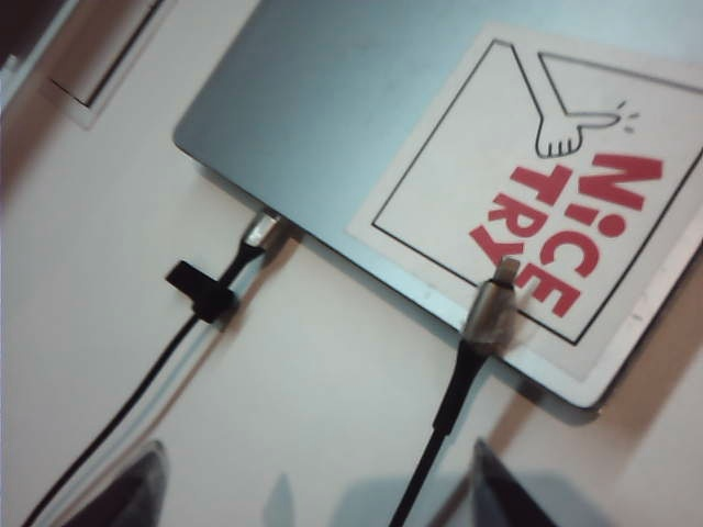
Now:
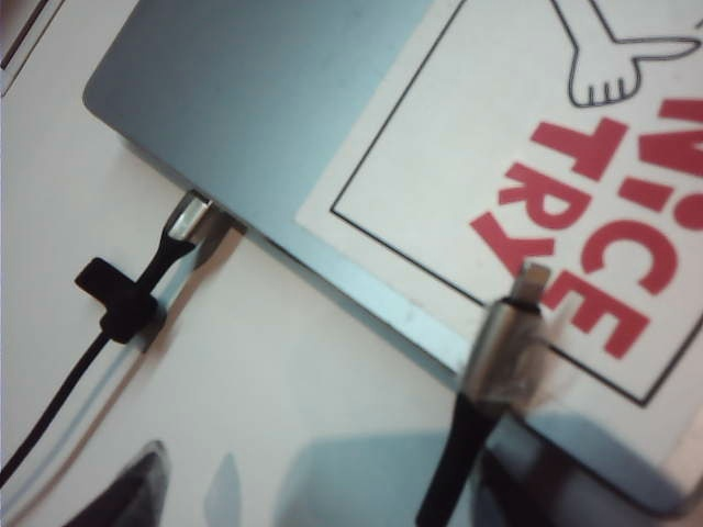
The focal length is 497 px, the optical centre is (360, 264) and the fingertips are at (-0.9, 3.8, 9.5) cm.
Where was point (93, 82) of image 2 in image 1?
[182, 126]
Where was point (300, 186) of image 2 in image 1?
[349, 207]
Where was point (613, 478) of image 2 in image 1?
[556, 389]
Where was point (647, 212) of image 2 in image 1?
[582, 226]
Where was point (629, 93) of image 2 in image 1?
[574, 149]
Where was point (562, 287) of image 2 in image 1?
[528, 273]
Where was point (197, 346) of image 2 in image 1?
[265, 326]
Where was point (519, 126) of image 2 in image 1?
[502, 169]
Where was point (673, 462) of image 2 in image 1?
[592, 377]
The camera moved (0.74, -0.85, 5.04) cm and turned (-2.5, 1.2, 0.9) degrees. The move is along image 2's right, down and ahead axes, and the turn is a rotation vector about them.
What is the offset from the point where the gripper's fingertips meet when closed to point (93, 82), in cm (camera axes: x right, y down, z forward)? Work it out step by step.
Same point in image 1: (182, 126)
Lens distortion: small
With the camera's turn undone = (182, 126) rotated by (2.5, -1.2, -0.9) degrees = (165, 104)
Shift in x = 165 - 93 = 72 px
Pixels from centre = 165 - 360 = -195 px
Depth = (focal length * move right - pixels from centre * move ahead) / shift = (497 * 0.74 - (-195) * 5.04) / 72 = (367.78 - (-982.8)) / 72 = 1350.58 / 72 = 18.8 cm
Right of the camera = (x - centre x) * depth / focal length = (93 - 360) * 18.8 / 497 = -10.1 cm
Down from the camera = (y - centre y) * depth / focal length = (82 - 264) * 18.8 / 497 = -6.9 cm
Offset = (right, down, depth) - fingertips = (-10.1, -6.9, 18.8) - (-0.9, 3.8, 9.5) = (-9.2, -10.7, 9.3) cm
Would the fingertips close on that exact spot? no
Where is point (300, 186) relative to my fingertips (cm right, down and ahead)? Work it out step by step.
Same point in image 1: (349, 207)
Lens distortion: small
With the camera's turn undone = (349, 207) rotated by (2.5, -1.2, -0.9) degrees = (337, 185)
Shift in x = 337 - 300 = 37 px
Pixels from centre = 337 - 360 = -23 px
Depth = (focal length * move right - pixels from centre * move ahead) / shift = (497 * 0.74 - (-23) * 5.04) / 37 = (367.78 - (-115.92)) / 37 = 483.7 / 37 = 13.1 cm
Right of the camera = (x - centre x) * depth / focal length = (300 - 360) * 13.1 / 497 = -1.6 cm
Down from the camera = (y - centre y) * depth / focal length = (186 - 264) * 13.1 / 497 = -2.1 cm
Offset = (right, down, depth) - fingertips = (-1.6, -2.1, 13.1) - (-0.9, 3.8, 9.5) = (-0.7, -5.9, 3.6) cm
Would the fingertips close on that exact spot? no
